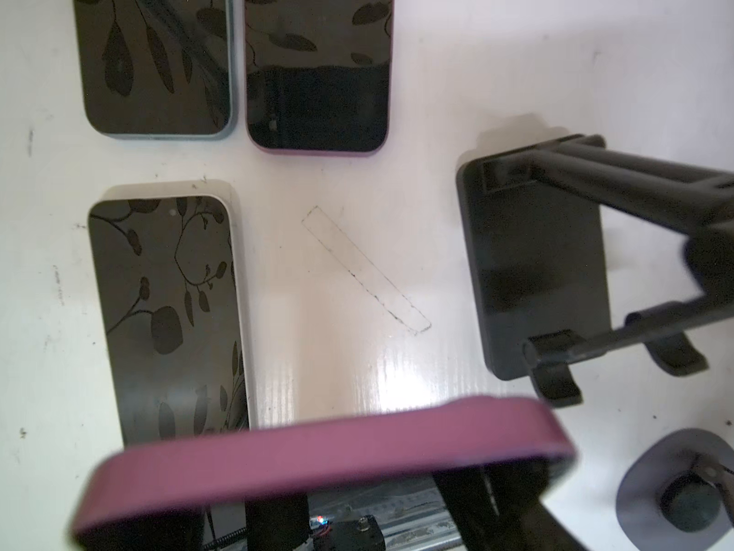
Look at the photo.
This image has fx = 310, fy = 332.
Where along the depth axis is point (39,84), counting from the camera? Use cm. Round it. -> That's 14 cm.
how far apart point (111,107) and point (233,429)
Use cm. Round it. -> Straight line: 17 cm.
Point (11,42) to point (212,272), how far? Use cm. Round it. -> It comes to 14 cm.
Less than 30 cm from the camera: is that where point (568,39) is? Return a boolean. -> True
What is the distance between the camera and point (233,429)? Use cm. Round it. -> 17 cm from the camera.
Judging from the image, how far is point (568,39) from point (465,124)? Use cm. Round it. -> Roughly 7 cm in a straight line.
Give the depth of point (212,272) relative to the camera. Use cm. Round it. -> 15 cm from the camera.
